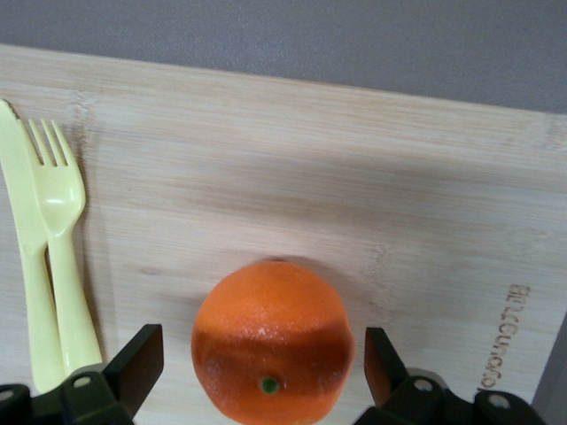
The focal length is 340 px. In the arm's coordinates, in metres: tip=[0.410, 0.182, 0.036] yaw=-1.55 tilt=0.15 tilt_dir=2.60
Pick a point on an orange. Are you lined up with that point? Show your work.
Orange: pixel (272, 343)
Where the gripper would land: (264, 346)
Gap right in the picture ~ 0.006 m
Gap up in the picture ~ 0.017 m
Picture right, in the arm's axes = (cos(yaw), sin(yaw)) = (cos(-1.55), sin(-1.55)) = (0.021, -1.000)
Picture up, in the arm's axes = (-sin(yaw), cos(yaw)) = (1.000, 0.021)
Move = gap right * picture right + gap up * picture up = 0.006 * (0.021, -1.000) + 0.017 * (1.000, 0.021) = (0.017, -0.006) m
Goal = tip + move = (0.410, 0.182) + (0.017, -0.006) = (0.427, 0.176) m
Length of the move = sqrt(0.017**2 + (-0.006)**2) = 0.018 m
Lined up (within 0.02 m)? 0.018 < 0.02, so yes
